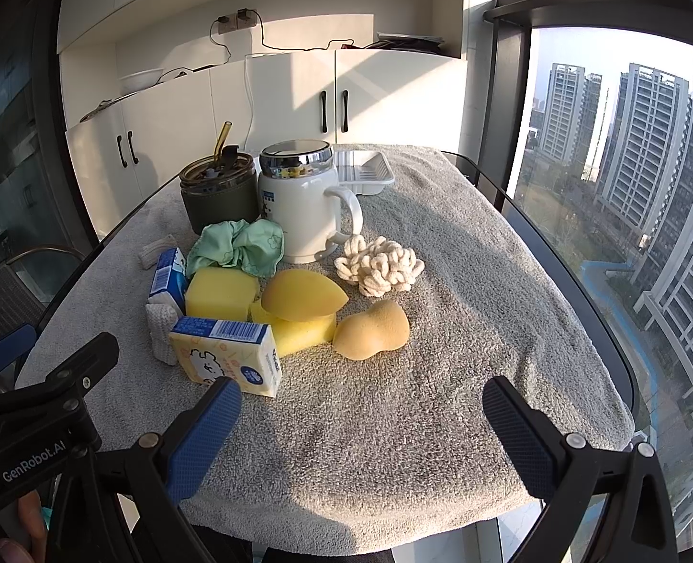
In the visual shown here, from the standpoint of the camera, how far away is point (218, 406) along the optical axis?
0.087m

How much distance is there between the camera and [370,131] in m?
0.798

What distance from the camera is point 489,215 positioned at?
41.8 cm

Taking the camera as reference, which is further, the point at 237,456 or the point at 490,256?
the point at 490,256

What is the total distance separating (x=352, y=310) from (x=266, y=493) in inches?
6.68

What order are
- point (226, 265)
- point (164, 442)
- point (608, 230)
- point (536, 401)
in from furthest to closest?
point (608, 230) → point (226, 265) → point (536, 401) → point (164, 442)

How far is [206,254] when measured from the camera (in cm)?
25.4

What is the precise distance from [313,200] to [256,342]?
15.9 cm

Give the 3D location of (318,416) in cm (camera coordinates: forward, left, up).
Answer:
(18.7, 2.0, -9.3)

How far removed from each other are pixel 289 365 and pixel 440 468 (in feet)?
0.444

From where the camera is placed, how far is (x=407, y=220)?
395 millimetres

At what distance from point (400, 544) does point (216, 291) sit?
0.284 meters

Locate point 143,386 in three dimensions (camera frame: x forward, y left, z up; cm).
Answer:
(19.8, 17.8, -8.8)

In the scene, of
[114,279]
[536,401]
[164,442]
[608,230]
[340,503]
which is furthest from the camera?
[608,230]

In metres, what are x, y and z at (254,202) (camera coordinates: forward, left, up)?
(0.304, 0.102, 0.087)

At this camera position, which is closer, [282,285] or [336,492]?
[336,492]

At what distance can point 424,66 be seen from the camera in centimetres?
65.8

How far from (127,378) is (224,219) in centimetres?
18.9

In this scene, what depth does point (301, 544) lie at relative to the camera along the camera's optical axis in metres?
0.127

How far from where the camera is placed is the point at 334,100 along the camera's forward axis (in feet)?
2.424

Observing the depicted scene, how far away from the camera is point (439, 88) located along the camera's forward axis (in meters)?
0.698

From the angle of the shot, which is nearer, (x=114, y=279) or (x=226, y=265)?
(x=226, y=265)

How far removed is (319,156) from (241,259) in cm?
12.6
